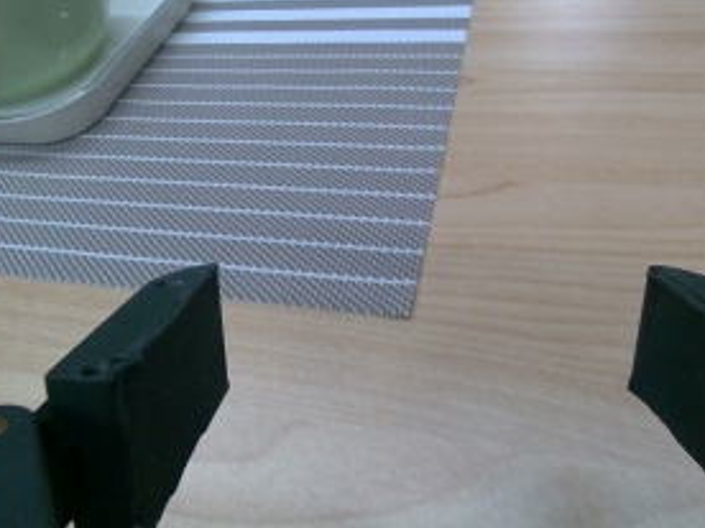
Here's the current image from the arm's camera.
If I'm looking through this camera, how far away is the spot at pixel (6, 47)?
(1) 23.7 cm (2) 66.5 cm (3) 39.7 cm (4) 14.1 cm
1
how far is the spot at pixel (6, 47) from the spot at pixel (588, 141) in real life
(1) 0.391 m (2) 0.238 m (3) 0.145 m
2
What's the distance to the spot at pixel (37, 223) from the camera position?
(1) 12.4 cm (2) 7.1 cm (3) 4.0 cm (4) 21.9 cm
4
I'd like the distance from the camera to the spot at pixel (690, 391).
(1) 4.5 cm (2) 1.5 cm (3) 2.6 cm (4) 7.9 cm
4
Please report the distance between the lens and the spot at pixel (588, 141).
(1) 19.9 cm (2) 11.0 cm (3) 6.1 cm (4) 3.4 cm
1
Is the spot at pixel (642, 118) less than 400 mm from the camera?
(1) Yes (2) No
1
